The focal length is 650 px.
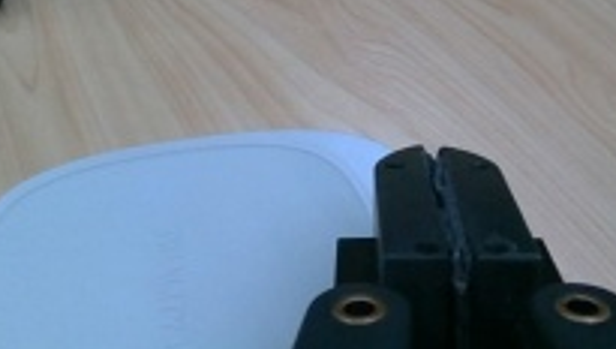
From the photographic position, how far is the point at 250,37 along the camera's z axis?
1.080ft

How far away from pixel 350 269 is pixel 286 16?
0.267 m

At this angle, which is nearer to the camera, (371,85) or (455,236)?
(455,236)

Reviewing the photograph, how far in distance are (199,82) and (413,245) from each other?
9.45 inches

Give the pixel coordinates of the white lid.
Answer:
(148, 308)

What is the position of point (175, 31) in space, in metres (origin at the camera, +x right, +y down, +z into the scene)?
(-0.066, -0.072, 0.335)

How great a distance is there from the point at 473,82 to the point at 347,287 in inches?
9.53

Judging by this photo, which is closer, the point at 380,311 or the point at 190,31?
the point at 380,311

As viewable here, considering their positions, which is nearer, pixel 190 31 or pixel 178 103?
pixel 178 103

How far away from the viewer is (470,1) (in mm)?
340

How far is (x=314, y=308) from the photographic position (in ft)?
0.241

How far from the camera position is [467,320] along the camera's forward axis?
0.080 metres

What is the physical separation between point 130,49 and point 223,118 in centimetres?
7.1

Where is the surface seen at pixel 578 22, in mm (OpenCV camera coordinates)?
(141, -79, 326)

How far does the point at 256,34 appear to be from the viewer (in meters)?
0.330

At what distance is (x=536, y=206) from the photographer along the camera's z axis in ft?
0.837

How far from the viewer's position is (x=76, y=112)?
0.993 feet

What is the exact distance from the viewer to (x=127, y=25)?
1.116 feet
